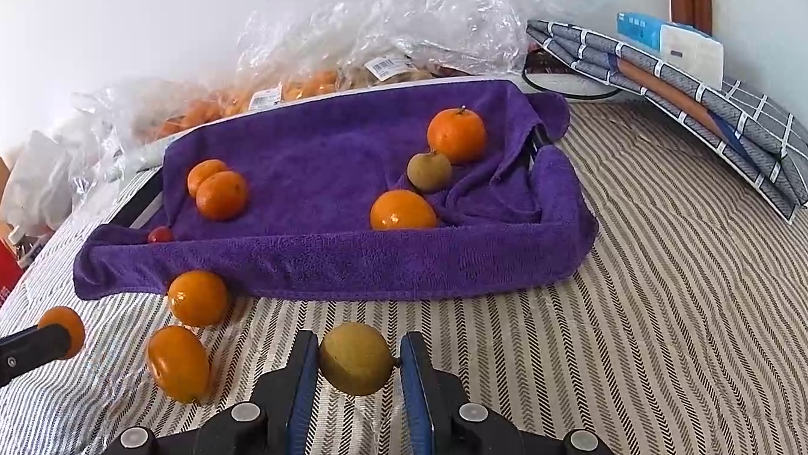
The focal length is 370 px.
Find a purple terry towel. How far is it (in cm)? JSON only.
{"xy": [352, 259], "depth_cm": 17.3}
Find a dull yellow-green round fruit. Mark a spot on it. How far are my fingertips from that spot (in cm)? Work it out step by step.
Where the fingertips would meet: pixel (360, 347), depth ~ 12.9 cm
Dull yellow-green round fruit: pixel (357, 359), depth ~ 11.2 cm
Ahead = object depth - fingertip depth = 11.2 - 12.9 = -1.7 cm
Right of the fingertips ~ -0.1 cm
Down from the fingertips ~ -0.1 cm
Straight-line distance = sqrt(ahead**2 + right**2 + down**2) = sqrt((-1.7)**2 + (-0.1)**2 + (-0.1)**2) = 1.7 cm
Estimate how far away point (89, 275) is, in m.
0.240
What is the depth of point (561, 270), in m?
0.153
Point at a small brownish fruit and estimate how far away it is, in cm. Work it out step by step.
Position in the image: (429, 169)
Opposite edges: (415, 155), (443, 186)
Span in the image = sqrt((443 - 415)**2 + (186 - 155)**2) = 42 px
Actual span ~ 2.7 cm
Distance from the camera = focal length * actual span / span in the image = 370 * 2.7 / 42 = 23.8 cm
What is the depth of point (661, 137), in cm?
23.8
